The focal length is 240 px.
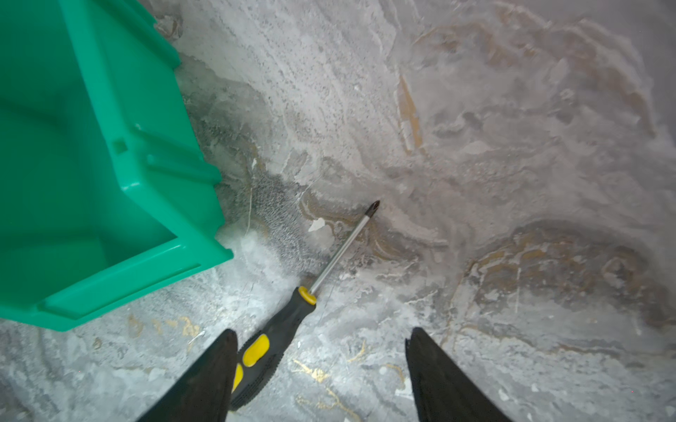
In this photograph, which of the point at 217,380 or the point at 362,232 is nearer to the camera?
the point at 217,380

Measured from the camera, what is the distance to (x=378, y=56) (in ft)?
0.53

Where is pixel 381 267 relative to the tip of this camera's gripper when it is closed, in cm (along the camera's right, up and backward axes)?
(3.9, 1.3, -6.3)

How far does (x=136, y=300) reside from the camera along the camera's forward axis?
174 mm

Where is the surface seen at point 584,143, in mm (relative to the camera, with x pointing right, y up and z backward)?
(162, 37, -146)

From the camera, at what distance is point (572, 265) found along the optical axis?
14.6 centimetres

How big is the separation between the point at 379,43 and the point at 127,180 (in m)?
0.16

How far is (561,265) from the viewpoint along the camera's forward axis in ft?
0.48

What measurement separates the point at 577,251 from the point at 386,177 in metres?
0.12

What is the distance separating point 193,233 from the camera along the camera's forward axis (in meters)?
0.12

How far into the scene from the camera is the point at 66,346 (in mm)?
178

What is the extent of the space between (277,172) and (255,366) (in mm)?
114

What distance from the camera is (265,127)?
167 mm

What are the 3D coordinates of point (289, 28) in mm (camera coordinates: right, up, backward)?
(-24, 118, -167)

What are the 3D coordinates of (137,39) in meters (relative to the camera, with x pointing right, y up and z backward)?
(-0.105, 0.089, -0.134)

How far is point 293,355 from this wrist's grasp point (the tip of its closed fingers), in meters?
0.08

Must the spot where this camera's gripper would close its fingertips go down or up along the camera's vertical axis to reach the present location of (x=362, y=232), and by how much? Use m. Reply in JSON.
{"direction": "up", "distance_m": 0.034}

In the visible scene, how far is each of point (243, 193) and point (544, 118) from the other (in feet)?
0.66

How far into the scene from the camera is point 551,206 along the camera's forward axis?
0.15 meters

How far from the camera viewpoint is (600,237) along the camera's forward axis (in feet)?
0.47

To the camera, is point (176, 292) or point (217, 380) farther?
point (176, 292)

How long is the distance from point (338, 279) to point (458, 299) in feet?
0.26

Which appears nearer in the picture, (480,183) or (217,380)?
(217,380)

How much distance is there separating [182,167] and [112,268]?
0.215 feet

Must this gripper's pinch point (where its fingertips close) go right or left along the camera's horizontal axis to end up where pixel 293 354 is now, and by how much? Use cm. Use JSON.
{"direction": "left", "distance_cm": 2.0}
